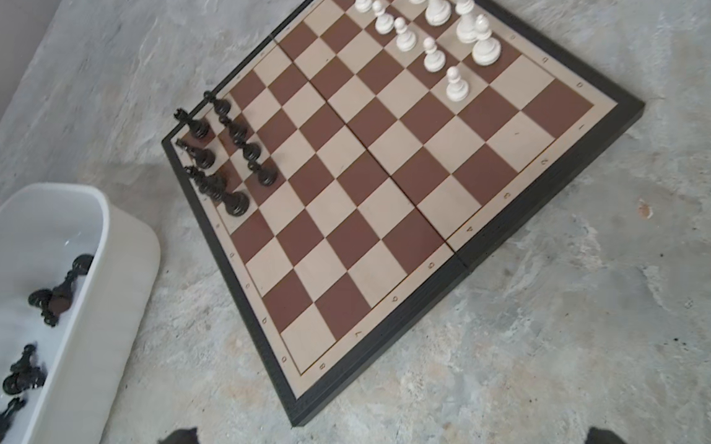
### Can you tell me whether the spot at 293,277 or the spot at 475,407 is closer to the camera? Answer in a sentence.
The spot at 475,407 is closer.

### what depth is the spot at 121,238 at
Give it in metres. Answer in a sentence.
It's roughly 0.349 m from the lens.

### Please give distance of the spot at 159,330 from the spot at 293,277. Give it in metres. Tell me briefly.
Estimated: 0.141 m.

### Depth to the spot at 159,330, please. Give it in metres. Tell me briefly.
Somewhere near 0.368 m.

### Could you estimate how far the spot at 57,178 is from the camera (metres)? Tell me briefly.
Approximately 0.510 m.

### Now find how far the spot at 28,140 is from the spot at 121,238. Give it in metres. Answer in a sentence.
My estimate is 0.335 m.

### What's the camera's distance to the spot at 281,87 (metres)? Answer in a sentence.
It's roughly 0.380 m from the lens.

